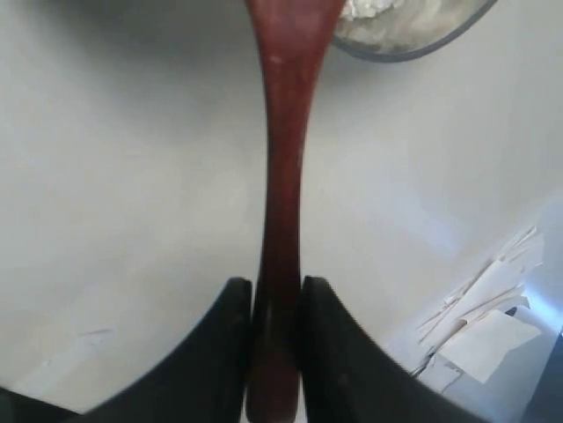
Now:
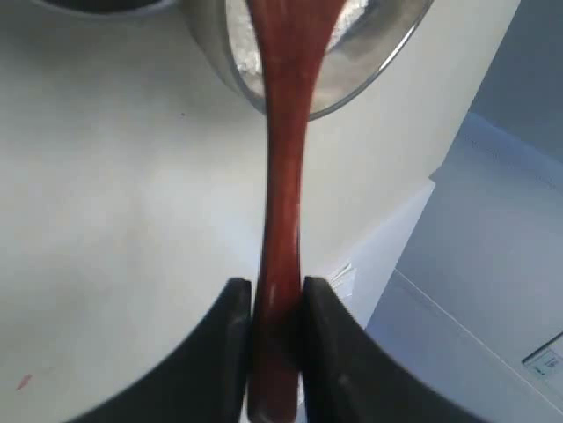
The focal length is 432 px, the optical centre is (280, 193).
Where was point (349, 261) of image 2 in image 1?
[533, 224]
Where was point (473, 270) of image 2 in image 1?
out of view
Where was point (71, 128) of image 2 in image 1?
[197, 110]
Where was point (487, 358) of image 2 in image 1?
out of view
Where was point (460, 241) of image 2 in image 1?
out of view
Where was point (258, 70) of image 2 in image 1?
[356, 13]
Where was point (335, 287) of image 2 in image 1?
[517, 255]
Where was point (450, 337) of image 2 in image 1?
out of view
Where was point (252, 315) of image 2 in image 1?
on the gripper
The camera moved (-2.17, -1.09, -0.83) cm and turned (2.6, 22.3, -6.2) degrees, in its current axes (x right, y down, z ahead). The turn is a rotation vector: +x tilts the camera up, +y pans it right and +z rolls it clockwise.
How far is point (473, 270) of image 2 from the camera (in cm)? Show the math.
Match in image 1: out of view, so can't triangulate
Depth by eye ~ 122.1 cm
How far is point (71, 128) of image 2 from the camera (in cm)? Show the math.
Match in image 1: (197, 110)
Lens distortion: small
Without the rotation = (197, 110) rotated by (-2.6, -22.3, 6.2) degrees = (11, 98)
Parallax in x = 11 - 71 = -60 px
Pixels from centre = 11 - 280 = -269 px
Depth = (focal length * move right - pixels from centre * move ahead) / parallax = (432 * (-2.17) - (-269) * (-0.83)) / (-60) = (-937.44 - 223.27) / (-60) = -1160.71 / (-60) = 19.3 cm
